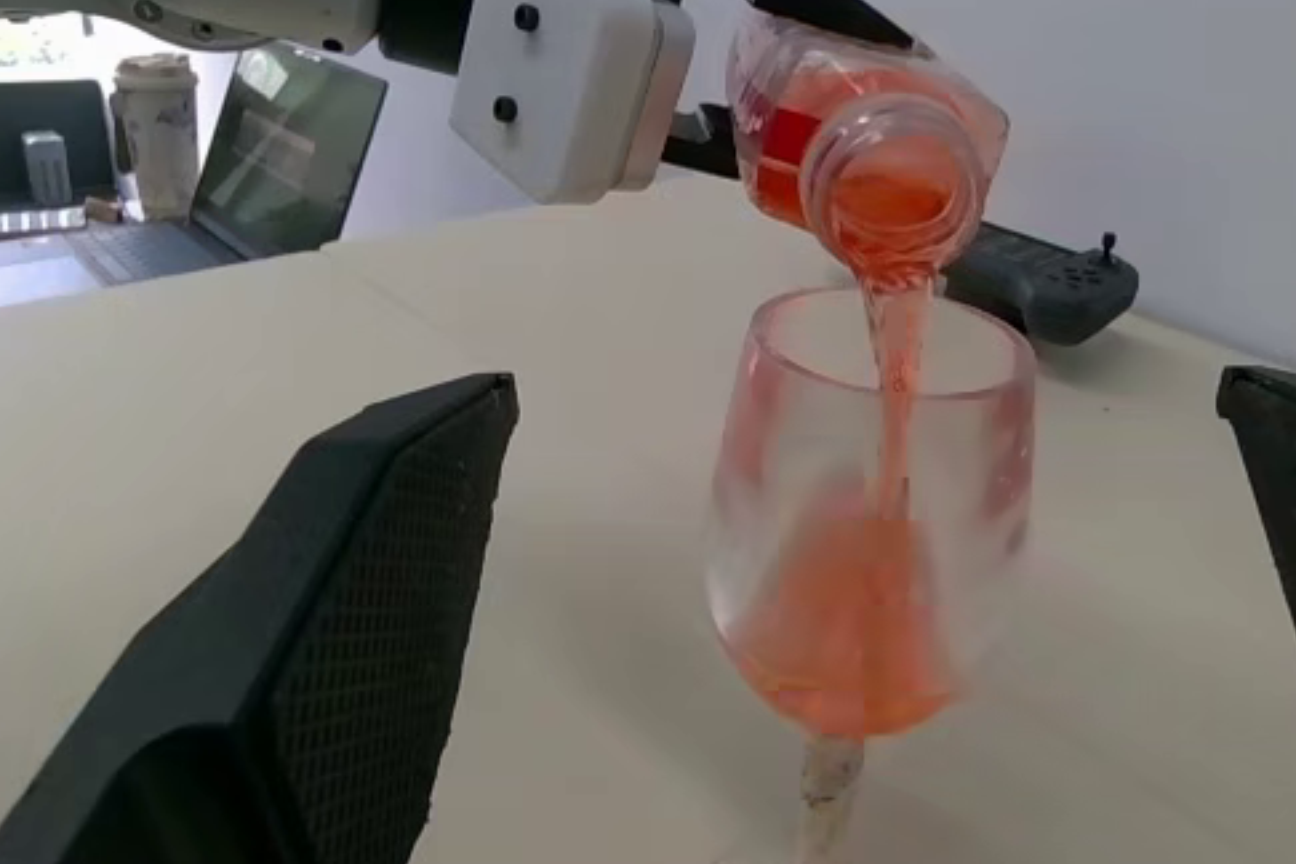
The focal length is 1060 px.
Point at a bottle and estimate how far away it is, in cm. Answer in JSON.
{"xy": [870, 148], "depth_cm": 23.1}
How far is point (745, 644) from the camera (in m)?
0.227
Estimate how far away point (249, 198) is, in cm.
107.8
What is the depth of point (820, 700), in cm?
22.5
